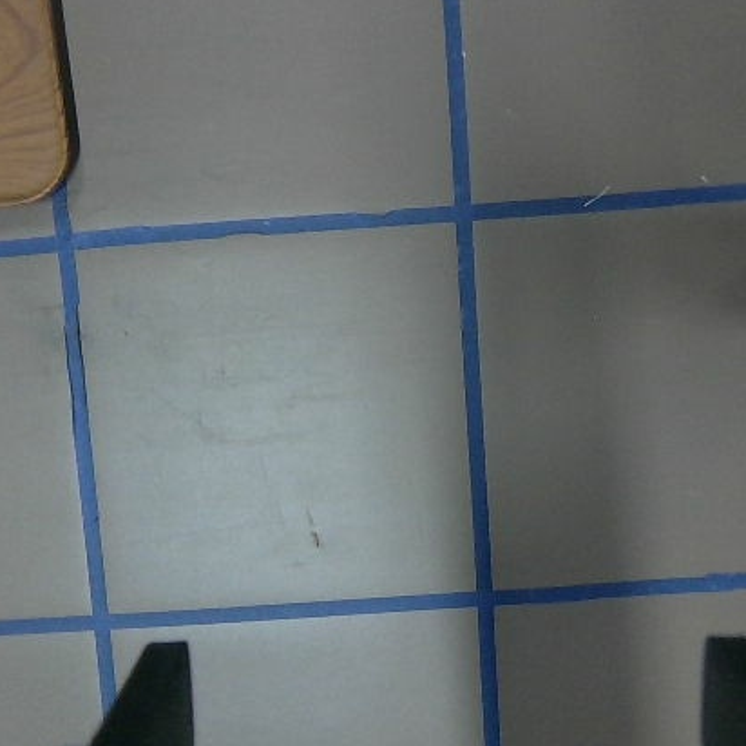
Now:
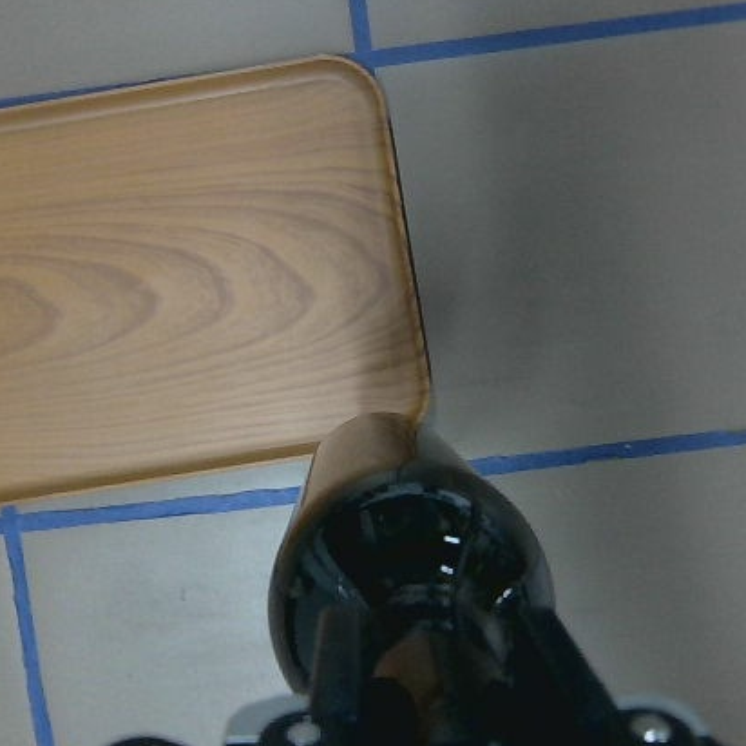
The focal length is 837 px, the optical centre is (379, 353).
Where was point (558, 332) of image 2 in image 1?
[203, 107]
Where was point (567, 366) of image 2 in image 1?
[211, 141]
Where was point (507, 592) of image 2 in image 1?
moved
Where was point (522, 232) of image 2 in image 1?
[170, 6]
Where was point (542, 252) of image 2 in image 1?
[189, 27]
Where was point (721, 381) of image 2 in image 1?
[359, 163]
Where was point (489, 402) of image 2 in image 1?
[135, 173]
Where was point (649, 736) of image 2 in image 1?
on the gripper
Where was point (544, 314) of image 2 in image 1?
[189, 88]
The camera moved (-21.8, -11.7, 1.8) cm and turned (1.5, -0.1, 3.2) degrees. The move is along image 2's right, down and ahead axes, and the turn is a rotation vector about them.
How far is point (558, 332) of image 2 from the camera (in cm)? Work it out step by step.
In image 1: (203, 107)
Lens distortion: small
Corrected for the turn = (203, 107) rotated by (-1.5, 0.1, -3.2) degrees = (193, 141)
Disparity in x = 193 − 558 = -365 px
Pixels from centre = 193 − 379 = -186 px
Depth = (focal length × move right − pixels from centre × move ahead) / disparity = (837 × (-21.8) − (-186) × 1.8) / (-365) = (-18246.6 − (-334.8)) / (-365) = -17911.8 / (-365) = 49.1 cm
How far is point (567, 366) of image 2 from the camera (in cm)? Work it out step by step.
In image 1: (211, 141)
Lens distortion: small
Corrected for the turn = (211, 141) rotated by (-1.5, 0.1, -3.2) degrees = (203, 174)
Disparity in x = 203 − 567 = -364 px
Pixels from centre = 203 − 379 = -176 px
Depth = (focal length × move right − pixels from centre × move ahead) / disparity = (837 × (-21.8) − (-176) × 1.8) / (-364) = (-18246.6 − (-316.8)) / (-364) = -17929.8 / (-364) = 49.3 cm
